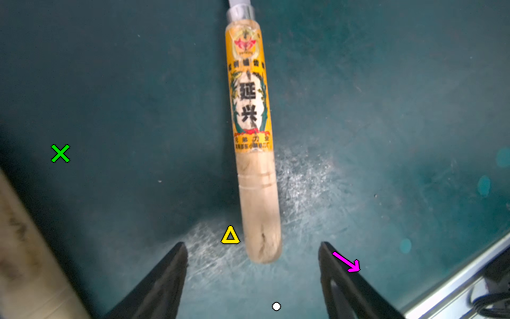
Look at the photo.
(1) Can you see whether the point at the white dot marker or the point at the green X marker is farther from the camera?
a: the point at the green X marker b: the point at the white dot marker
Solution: b: the point at the white dot marker
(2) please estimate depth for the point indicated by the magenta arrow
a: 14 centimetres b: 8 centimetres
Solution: a: 14 centimetres
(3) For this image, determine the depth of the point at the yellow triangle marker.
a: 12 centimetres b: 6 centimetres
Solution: a: 12 centimetres
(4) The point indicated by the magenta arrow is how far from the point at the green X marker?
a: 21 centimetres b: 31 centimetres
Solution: a: 21 centimetres
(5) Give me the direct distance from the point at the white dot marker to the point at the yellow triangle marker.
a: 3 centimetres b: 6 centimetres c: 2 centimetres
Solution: b: 6 centimetres
